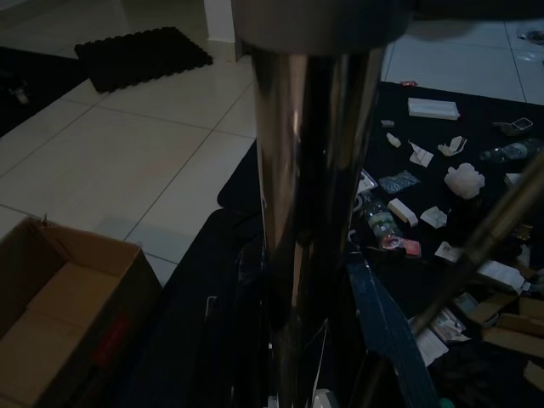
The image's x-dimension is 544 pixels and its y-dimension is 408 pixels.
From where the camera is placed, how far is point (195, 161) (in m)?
1.122

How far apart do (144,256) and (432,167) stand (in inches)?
34.83

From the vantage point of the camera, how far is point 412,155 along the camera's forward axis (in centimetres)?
110.2

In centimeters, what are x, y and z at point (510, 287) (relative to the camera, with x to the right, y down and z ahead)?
(51.4, 17.6, 73.0)

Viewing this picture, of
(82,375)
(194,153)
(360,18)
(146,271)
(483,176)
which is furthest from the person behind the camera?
(194,153)

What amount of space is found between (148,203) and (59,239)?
0.905ft

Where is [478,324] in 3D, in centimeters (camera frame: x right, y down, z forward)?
(43.9, 25.3, 72.1)

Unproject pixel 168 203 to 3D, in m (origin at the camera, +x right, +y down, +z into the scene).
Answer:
(-0.307, -0.008, 0.995)

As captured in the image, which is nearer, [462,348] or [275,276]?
[275,276]

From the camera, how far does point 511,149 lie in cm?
106.7

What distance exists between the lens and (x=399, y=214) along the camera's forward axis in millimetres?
927

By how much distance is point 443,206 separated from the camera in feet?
3.145

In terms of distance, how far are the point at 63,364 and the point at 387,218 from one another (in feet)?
2.450

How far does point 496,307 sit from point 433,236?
218 mm

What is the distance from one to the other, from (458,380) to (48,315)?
2.836 feet

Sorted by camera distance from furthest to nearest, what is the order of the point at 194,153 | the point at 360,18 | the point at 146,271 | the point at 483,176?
the point at 194,153 → the point at 483,176 → the point at 146,271 → the point at 360,18

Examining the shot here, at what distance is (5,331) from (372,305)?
0.930 m

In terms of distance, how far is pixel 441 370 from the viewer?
62.9 centimetres

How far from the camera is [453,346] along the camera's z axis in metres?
0.697

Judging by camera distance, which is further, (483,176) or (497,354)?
(483,176)

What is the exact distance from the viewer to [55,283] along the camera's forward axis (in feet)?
2.657

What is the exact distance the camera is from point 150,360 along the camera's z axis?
0.701 meters
